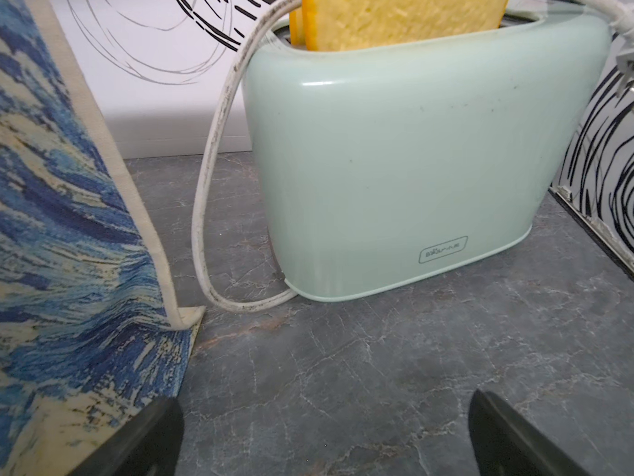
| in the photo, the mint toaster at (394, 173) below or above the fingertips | Above |
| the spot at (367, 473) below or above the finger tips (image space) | Below |
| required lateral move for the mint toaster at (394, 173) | Right |
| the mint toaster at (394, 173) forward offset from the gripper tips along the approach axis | 0.104 m |
